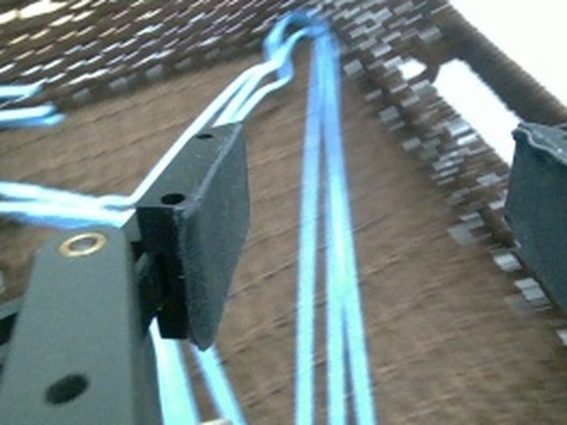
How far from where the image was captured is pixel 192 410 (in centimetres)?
22.8

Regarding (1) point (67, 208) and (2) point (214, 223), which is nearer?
(2) point (214, 223)

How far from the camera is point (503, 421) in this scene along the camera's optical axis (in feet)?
0.733

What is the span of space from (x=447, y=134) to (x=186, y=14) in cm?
19.5

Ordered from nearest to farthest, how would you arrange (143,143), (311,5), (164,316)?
1. (164,316)
2. (143,143)
3. (311,5)

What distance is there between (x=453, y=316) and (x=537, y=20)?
32.3 centimetres

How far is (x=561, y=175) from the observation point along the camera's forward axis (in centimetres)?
8.7

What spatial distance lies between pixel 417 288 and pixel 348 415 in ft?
0.260

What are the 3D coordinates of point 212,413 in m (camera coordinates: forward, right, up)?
(0.227, -0.032, -0.094)

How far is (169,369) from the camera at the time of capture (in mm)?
239

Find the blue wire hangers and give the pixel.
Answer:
[339,264]

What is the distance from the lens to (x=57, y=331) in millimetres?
63

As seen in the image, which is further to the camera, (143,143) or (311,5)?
(311,5)

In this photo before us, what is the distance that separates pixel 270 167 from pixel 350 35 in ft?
0.378

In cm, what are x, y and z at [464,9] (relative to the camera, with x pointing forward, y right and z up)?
(23.0, 9.4, 10.6)

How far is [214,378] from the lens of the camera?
23.6 cm

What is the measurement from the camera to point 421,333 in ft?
0.813

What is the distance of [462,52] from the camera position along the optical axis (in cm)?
23.7
